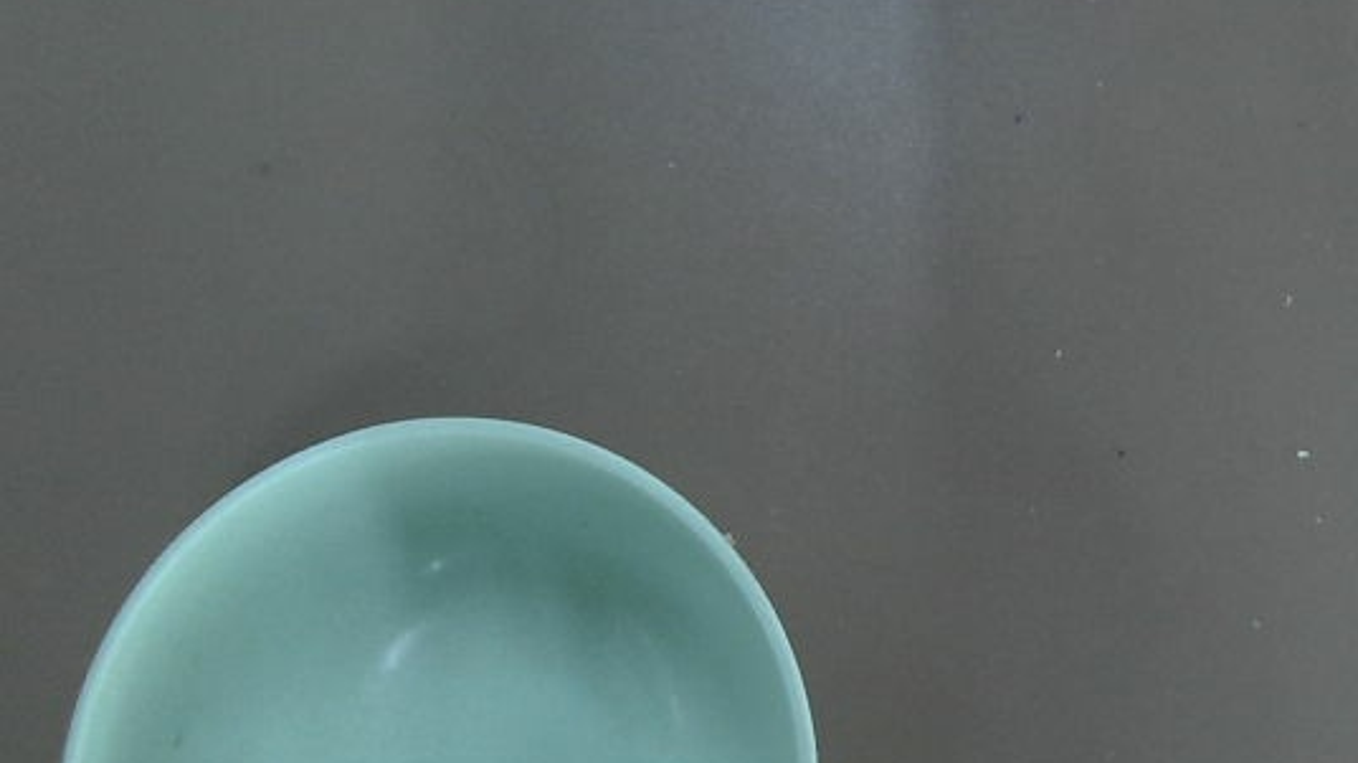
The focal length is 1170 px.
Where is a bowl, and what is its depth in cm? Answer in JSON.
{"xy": [442, 733], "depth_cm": 25.5}
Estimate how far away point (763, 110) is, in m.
0.286
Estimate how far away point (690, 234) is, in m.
0.281
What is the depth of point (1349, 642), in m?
0.268
